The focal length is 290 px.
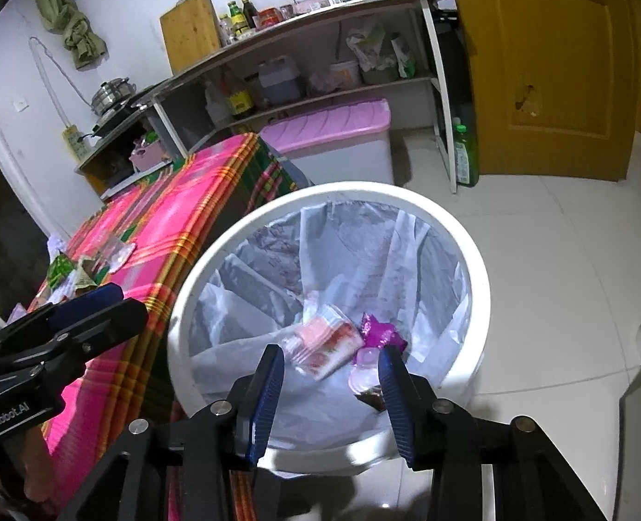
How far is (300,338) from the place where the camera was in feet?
0.963

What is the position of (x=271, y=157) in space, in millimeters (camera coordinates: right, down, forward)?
(-86, -181, 473)

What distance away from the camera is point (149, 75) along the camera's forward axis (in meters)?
1.142

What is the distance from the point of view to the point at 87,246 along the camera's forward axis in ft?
1.371

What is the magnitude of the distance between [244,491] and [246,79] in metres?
1.391

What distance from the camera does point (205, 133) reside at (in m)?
1.172

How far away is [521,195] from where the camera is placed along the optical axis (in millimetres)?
842

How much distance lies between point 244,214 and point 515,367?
2.040 ft

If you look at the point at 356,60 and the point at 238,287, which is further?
the point at 356,60

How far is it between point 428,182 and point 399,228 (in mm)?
922

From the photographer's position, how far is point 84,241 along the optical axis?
461 mm

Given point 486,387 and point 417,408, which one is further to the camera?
point 486,387

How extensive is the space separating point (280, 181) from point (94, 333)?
42.3 centimetres

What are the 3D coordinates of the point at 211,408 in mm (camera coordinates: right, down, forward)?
(-33, 44, 73)

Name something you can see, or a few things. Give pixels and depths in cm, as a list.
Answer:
- bin [470,267]: 16.8 cm
- floor tiles [562,258]: 62.0 cm
- carton [325,337]: 28.6 cm

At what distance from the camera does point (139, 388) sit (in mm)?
164

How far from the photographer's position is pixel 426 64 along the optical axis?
35.69 inches

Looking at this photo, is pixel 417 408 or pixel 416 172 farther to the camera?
pixel 416 172
